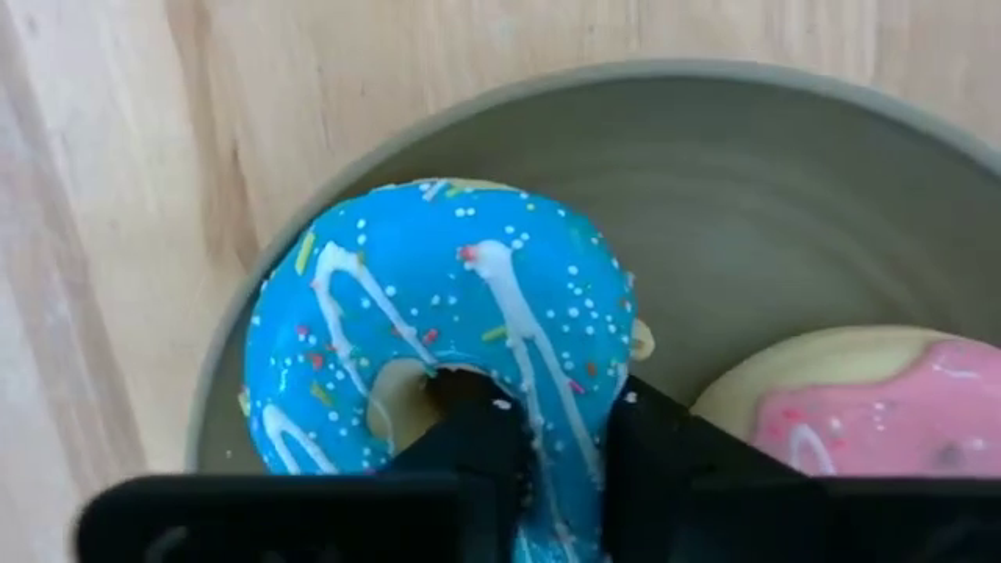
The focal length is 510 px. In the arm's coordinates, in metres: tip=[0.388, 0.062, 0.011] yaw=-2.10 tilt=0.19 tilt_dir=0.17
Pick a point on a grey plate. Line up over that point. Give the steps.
Grey plate: at (751, 188)
Going straight down, the gripper lands at: (552, 368)
Offset right in the picture: about 0.041 m
Offset up in the picture: about 0.038 m
Picture right, in the arm's axes = (cos(yaw), sin(yaw)) = (cos(-2.10), sin(-2.10)) = (-0.505, -0.863)
Picture up, in the arm's axes = (-sin(yaw), cos(yaw)) = (0.863, -0.505)
Move = offset right * picture right + offset up * picture up = 0.041 * (-0.505, -0.863) + 0.038 * (0.863, -0.505) = (0.012, -0.055) m
New position = tip + move = (0.388, 0.062) + (0.012, -0.055) = (0.400, 0.007) m
Distance to move = sqrt(0.012^2 + (-0.055)^2) = 0.056 m
Already lined up (within 0.02 m)? 0.056 >= 0.02, so no
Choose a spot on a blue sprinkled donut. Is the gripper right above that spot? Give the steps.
Blue sprinkled donut: at (446, 344)
Going straight down, the gripper lands at: (552, 368)
Offset right in the picture: about -0.016 m
Offset up in the picture: about 0.014 m
Picture right, in the arm's axes = (cos(yaw), sin(yaw)) = (cos(-2.10), sin(-2.10)) = (-0.505, -0.863)
Picture up, in the arm's axes = (-sin(yaw), cos(yaw)) = (0.863, -0.505)
Move = offset right * picture right + offset up * picture up = -0.016 * (-0.505, -0.863) + 0.014 * (0.863, -0.505) = (0.020, 0.007) m
New position = tip + move = (0.388, 0.062) + (0.020, 0.007) = (0.408, 0.069) m
Distance to move = sqrt(0.020^2 + 0.007^2) = 0.021 m
Lined up (within 0.02 m)? 0.021 >= 0.02, so no
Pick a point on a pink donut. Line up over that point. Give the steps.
Pink donut: at (876, 415)
Going straight down, the gripper lands at: (552, 368)
Offset right in the picture: about 0.058 m
Offset up in the picture: about -0.001 m
Picture right, in the arm's axes = (cos(yaw), sin(yaw)) = (cos(-2.10), sin(-2.10)) = (-0.505, -0.863)
Picture up, in the arm's axes = (-sin(yaw), cos(yaw)) = (0.863, -0.505)
Move = offset right * picture right + offset up * picture up = 0.058 * (-0.505, -0.863) + (-0.001) * (0.863, -0.505) = (-0.030, -0.050) m
New position = tip + move = (0.388, 0.062) + (-0.030, -0.050) = (0.358, 0.012) m
Distance to move = sqrt((-0.030)^2 + (-0.050)^2) = 0.058 m
Already lined up (within 0.02 m)? 0.058 >= 0.02, so no
